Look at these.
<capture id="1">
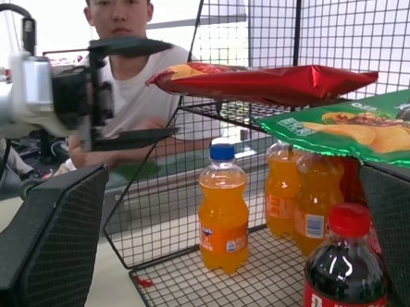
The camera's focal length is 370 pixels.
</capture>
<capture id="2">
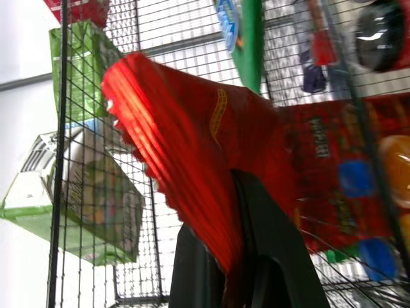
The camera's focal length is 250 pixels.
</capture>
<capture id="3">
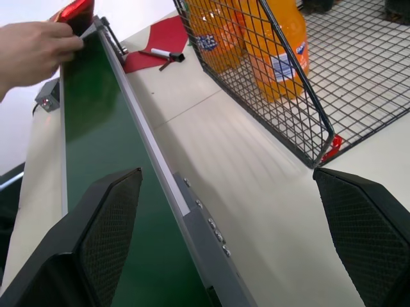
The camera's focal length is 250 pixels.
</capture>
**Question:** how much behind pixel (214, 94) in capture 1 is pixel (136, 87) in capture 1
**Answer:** 21.0 inches.

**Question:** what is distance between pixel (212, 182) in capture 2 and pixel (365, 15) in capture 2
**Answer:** 9.5 inches.

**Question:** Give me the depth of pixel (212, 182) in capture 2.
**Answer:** 2.5 inches.

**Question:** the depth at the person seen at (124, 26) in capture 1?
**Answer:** 32.8 inches.

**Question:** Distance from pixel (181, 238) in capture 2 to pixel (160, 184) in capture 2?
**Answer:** 0.6 inches.

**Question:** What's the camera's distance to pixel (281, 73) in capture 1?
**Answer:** 13.5 inches.

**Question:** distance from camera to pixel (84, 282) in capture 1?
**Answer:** 3.1 inches.

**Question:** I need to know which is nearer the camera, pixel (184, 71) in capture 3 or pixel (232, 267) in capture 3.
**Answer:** Pixel (232, 267) in capture 3.

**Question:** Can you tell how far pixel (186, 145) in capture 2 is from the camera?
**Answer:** 2.4 inches.

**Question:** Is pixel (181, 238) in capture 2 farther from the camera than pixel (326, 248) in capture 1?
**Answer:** No.

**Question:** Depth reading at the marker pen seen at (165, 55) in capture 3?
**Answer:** 18.4 inches.

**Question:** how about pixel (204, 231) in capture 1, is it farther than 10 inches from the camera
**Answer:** Yes.

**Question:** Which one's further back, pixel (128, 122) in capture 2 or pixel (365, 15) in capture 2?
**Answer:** Pixel (365, 15) in capture 2.

